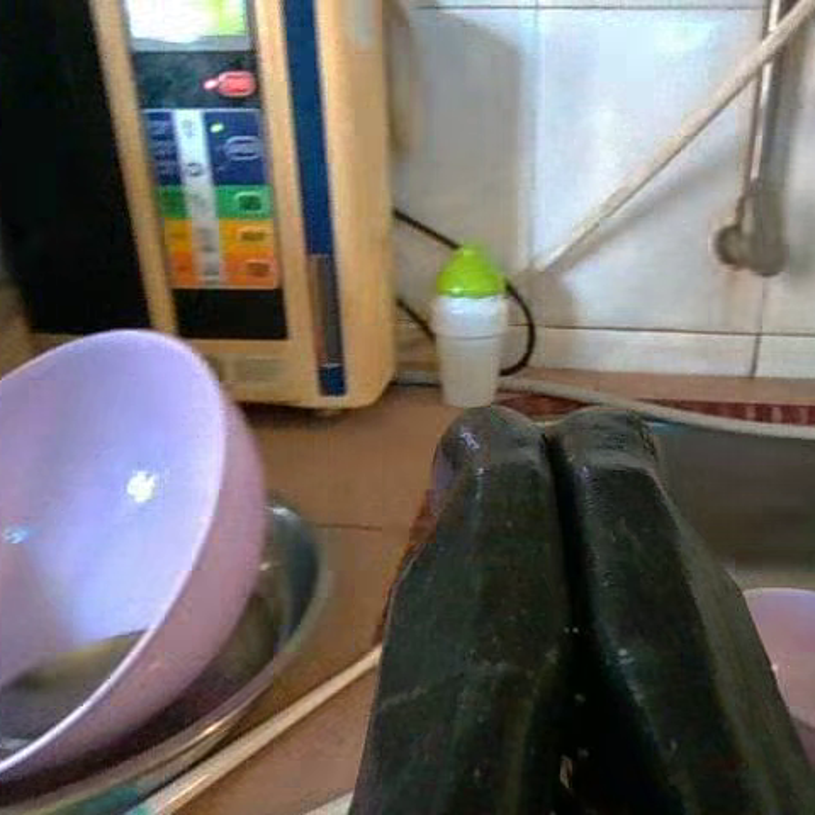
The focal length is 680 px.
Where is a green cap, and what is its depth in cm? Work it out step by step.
Location: (471, 272)
Edges: (442, 271), (501, 271)
Size in pixels = 501 - 442 = 59 px
Actual size: about 4.1 cm
Depth = focal length * actual size / size in pixels = 680 * 4.1 / 59 = 47.3 cm
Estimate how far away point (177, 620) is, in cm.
18.2
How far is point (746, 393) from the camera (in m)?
0.528
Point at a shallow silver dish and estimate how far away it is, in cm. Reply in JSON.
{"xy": [279, 620], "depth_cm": 24.1}
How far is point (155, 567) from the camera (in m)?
0.259
